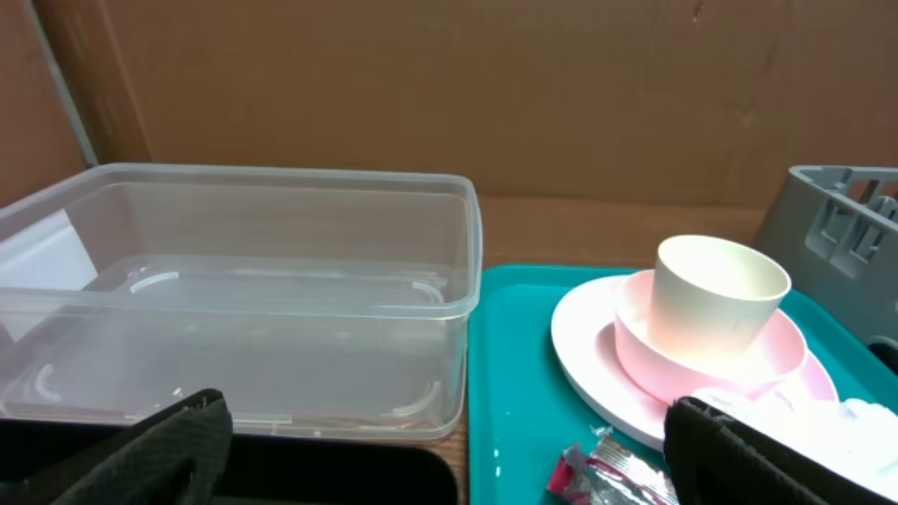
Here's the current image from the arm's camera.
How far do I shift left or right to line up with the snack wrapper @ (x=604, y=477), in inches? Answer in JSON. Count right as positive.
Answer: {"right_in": 2.9}
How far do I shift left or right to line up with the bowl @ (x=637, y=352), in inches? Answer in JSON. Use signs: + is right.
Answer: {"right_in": 4.9}
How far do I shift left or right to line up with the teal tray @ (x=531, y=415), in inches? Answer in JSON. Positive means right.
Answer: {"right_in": 2.1}
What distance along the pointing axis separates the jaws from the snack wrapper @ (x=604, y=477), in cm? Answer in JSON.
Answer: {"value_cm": 7.4}
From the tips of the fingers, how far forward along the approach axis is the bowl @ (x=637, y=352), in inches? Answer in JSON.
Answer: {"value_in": 6.6}
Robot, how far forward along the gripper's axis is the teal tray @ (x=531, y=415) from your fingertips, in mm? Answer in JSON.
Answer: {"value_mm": 147}
